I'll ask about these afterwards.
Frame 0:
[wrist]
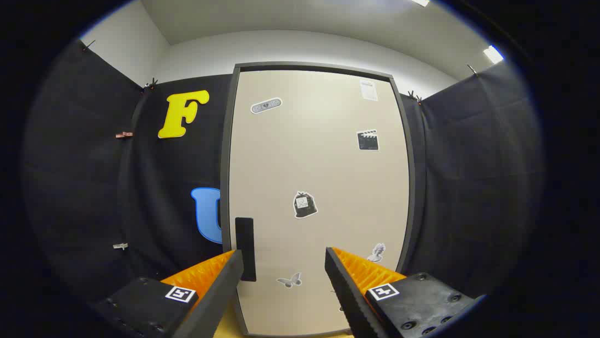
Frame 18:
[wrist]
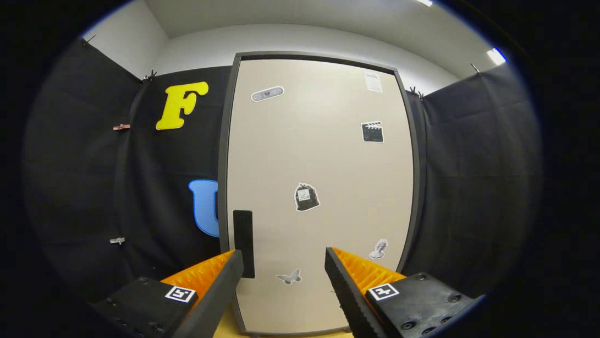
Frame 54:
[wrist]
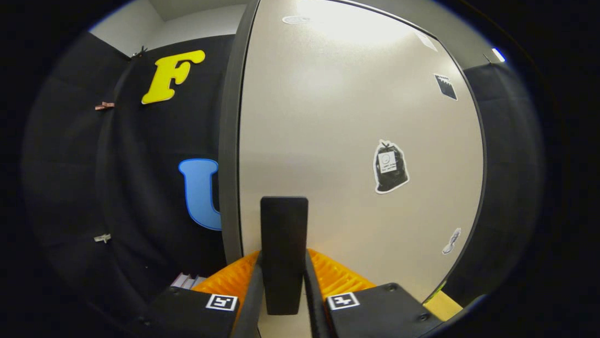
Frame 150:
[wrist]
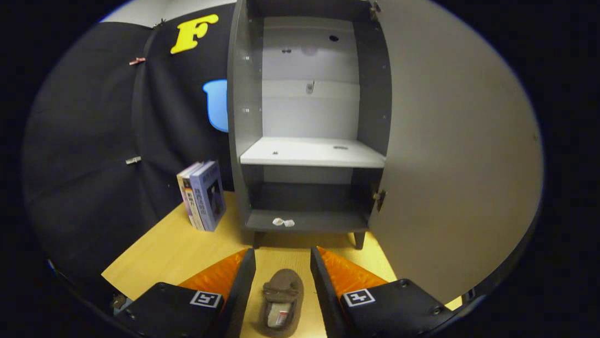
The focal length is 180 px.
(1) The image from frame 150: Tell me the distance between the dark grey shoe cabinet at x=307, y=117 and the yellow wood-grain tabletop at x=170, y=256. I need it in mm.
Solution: 711 mm.
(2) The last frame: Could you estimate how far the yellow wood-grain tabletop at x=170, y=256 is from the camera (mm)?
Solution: 395 mm.
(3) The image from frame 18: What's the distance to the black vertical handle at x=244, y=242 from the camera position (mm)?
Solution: 273 mm.
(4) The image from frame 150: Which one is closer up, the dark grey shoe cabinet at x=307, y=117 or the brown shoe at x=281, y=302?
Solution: The brown shoe.
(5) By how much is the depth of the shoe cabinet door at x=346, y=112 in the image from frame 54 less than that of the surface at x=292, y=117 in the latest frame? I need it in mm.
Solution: 461 mm.
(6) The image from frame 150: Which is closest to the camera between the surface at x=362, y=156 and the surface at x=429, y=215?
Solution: The surface at x=429, y=215.
